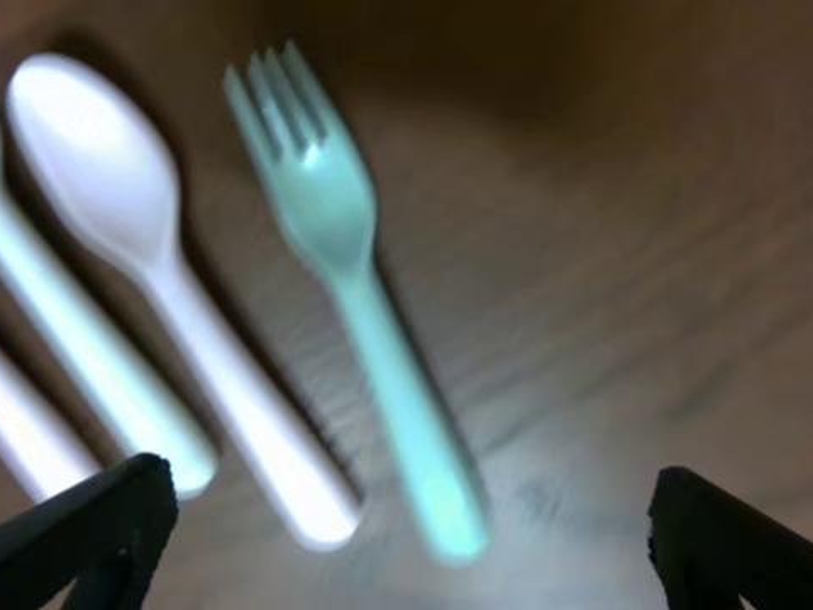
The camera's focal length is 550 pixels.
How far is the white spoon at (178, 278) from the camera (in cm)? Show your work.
Actual span ≈ 16.6 cm
Endpoints: (30, 57), (349, 535)
Apparent span = √((349 − 30)² + (535 − 57)²) = 575 px
Distance = focal length × actual span ÷ apparent span = 550 × 16.6 ÷ 575 = 15.9 cm
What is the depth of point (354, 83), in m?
0.14
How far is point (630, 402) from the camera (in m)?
0.17
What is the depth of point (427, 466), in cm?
17.5
